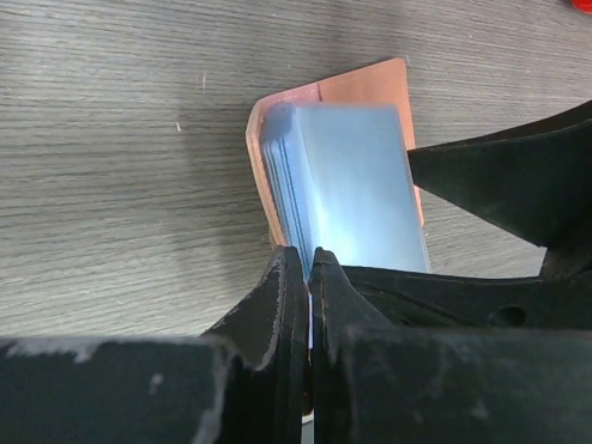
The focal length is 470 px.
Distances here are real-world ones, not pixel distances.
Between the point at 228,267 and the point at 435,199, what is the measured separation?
14.5 cm

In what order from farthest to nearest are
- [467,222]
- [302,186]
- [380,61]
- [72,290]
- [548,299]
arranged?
[467,222] → [380,61] → [72,290] → [302,186] → [548,299]

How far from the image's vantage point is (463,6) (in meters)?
0.269

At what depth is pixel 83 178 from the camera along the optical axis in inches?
7.25

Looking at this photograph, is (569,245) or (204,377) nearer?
(204,377)

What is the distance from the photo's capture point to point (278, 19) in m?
0.210

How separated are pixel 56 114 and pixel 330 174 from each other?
0.338ft

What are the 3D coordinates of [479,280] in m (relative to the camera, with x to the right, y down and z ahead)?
(0.052, 0.016, 0.131)

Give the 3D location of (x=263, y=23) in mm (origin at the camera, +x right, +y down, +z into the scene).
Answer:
(-15, -89, 207)

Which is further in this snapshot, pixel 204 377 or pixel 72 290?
pixel 72 290

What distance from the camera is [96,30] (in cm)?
17.3

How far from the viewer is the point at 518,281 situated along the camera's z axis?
12.1 cm

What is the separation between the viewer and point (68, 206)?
18.4 centimetres

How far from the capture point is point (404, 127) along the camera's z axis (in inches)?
10.53

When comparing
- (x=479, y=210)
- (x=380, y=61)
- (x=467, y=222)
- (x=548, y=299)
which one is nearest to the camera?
(x=548, y=299)

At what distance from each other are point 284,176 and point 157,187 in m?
0.062

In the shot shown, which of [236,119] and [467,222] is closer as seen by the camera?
[236,119]

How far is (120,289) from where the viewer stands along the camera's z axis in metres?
0.203

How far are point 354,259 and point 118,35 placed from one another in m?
0.125

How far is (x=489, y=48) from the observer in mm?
291

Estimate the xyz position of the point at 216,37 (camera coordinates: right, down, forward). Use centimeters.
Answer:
(-3.4, -7.8, 19.7)

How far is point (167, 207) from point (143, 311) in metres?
0.048

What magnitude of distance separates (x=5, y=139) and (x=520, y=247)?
351mm
